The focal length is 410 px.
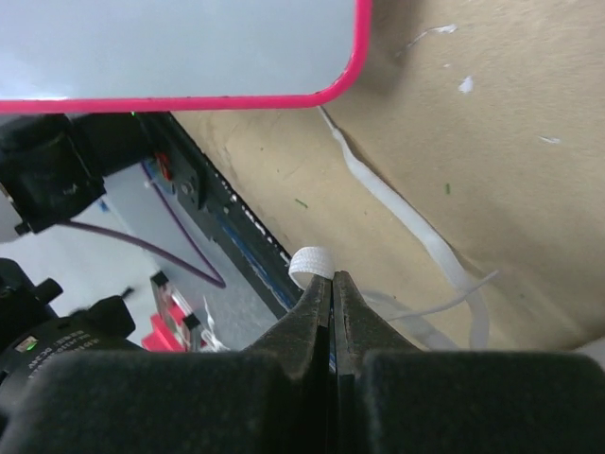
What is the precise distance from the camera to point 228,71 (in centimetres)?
16.1

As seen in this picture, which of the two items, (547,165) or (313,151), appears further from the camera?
(313,151)

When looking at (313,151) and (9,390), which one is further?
(313,151)

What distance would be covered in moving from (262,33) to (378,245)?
0.141m

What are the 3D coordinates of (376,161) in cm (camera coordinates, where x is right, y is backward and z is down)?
(3.9, -21.2, -3.4)

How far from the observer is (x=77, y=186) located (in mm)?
390

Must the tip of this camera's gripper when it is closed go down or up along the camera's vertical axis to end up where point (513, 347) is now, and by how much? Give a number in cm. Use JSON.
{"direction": "down", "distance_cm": 4.5}

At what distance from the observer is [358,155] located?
222 mm

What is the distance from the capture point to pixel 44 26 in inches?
5.87

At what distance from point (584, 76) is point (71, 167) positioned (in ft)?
1.296

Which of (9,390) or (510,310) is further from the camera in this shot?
(510,310)

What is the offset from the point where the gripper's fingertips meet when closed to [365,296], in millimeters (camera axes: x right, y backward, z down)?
(34, -140, 32)

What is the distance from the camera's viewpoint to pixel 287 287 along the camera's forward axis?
39.0cm

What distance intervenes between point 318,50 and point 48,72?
10.1 centimetres

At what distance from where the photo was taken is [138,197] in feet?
2.192

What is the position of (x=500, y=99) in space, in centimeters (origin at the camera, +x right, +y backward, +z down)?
(7.2, -14.4, -4.6)

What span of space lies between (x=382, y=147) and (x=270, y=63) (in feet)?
0.239

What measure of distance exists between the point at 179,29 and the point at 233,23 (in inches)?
0.76

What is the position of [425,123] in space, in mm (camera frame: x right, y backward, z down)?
(54, -176, -45)

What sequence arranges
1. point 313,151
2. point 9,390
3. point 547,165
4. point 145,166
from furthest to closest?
1. point 145,166
2. point 313,151
3. point 9,390
4. point 547,165

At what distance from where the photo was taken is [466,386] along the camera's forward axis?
0.031 metres

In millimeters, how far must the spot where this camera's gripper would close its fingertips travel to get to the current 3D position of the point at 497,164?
80

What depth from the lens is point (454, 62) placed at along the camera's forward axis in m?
0.151

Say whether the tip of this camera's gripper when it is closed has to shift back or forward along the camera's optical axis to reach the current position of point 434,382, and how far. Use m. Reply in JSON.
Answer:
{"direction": "back", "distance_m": 0.117}

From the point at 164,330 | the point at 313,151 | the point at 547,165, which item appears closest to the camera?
the point at 547,165

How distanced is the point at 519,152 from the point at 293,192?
173 mm

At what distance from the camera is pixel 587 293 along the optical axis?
15.5 cm
